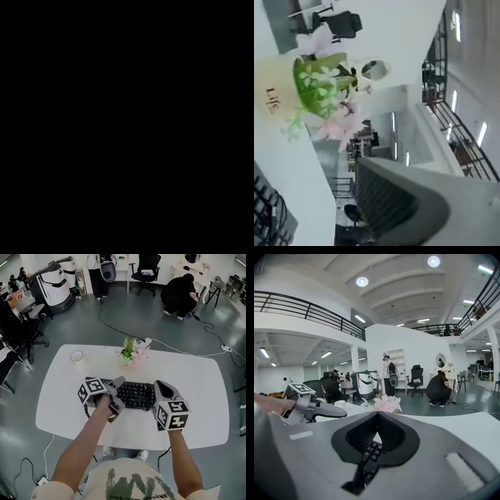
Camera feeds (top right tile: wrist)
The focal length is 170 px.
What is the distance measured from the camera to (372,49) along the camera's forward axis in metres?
3.007

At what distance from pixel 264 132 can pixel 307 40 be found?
0.180 m

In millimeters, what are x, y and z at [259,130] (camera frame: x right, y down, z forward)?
(-187, 23, 235)

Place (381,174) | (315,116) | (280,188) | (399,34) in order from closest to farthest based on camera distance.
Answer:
(381,174)
(315,116)
(280,188)
(399,34)

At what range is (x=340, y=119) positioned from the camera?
223 millimetres

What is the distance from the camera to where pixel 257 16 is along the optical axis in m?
0.225

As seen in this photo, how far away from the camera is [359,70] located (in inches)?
125.53

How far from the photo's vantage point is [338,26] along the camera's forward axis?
8.064 ft

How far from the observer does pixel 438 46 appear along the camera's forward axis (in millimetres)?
4760

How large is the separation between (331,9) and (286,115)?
2.650 metres

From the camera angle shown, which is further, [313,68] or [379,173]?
[313,68]

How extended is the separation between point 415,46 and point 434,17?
626mm

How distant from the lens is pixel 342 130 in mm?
229

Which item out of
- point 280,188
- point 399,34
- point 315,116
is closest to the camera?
point 315,116

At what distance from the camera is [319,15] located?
2.190 meters

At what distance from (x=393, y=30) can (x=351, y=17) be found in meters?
0.807

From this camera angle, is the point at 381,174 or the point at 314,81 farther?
the point at 314,81

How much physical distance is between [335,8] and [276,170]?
113.70 inches

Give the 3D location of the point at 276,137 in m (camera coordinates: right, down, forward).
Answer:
(-0.189, 0.038, 0.295)

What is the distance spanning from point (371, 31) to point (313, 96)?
297.3 centimetres

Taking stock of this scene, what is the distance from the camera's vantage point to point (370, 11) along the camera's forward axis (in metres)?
2.524

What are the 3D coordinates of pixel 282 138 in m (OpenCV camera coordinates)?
(-0.189, 0.041, 0.318)
